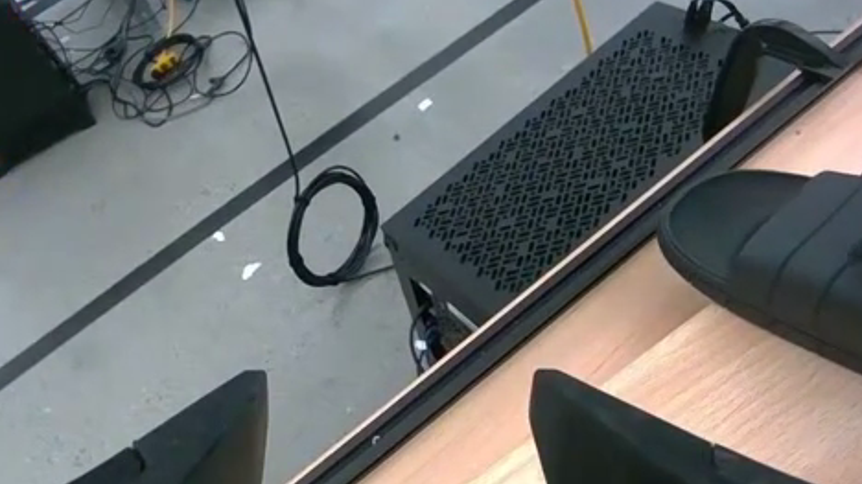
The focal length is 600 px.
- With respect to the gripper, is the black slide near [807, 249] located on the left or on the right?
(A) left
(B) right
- B
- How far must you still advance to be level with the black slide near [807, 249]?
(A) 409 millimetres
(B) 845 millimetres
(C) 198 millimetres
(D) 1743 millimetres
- C
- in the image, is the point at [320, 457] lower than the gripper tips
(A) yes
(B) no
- A
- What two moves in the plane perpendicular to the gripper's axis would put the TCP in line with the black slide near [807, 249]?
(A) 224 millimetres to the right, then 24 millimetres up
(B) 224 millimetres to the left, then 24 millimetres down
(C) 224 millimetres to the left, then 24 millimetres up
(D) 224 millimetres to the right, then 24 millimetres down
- D
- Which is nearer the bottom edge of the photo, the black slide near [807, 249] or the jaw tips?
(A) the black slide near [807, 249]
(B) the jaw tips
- B
